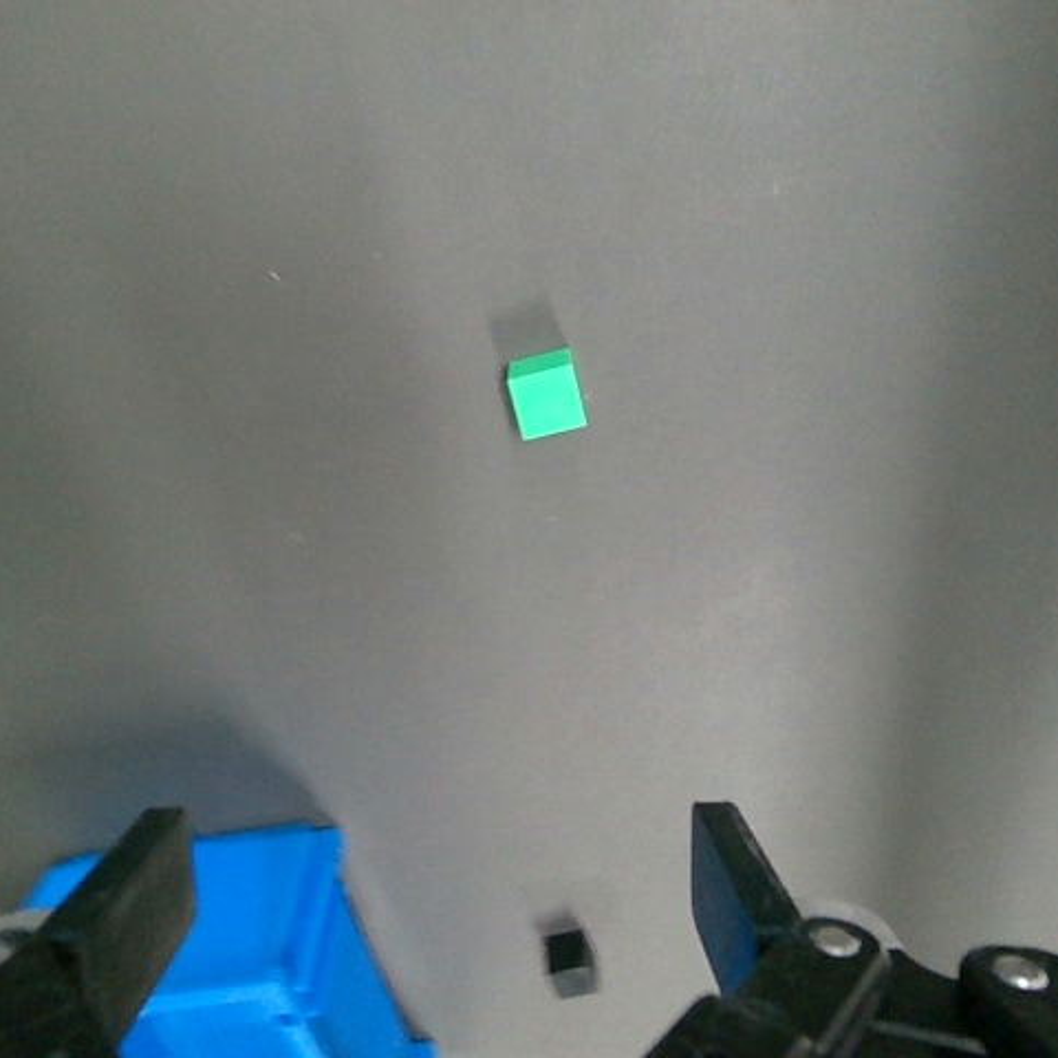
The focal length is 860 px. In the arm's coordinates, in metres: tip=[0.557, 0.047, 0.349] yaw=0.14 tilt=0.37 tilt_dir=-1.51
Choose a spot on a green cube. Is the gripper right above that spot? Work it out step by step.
Green cube: pixel (547, 397)
Going straight down, the gripper lands at: (497, 369)
Offset right in the picture ~ 0.028 m
Offset up in the picture ~ -0.009 m
Picture right, in the arm's axes = (cos(yaw), sin(yaw)) = (cos(0.14), sin(0.14)) = (0.990, 0.140)
Picture up, in the arm's axes = (-sin(yaw), cos(yaw)) = (-0.140, 0.990)
Move = offset right * picture right + offset up * picture up = 0.028 * (0.990, 0.140) + (-0.009) * (-0.140, 0.990) = (0.029, -0.005) m
Goal = tip + move = (0.557, 0.047) + (0.029, -0.005) = (0.586, 0.042) m
Length of the move = sqrt(0.029**2 + (-0.005)**2) = 0.029 m
Lined up (within 0.02 m)? 0.029 >= 0.02, so no
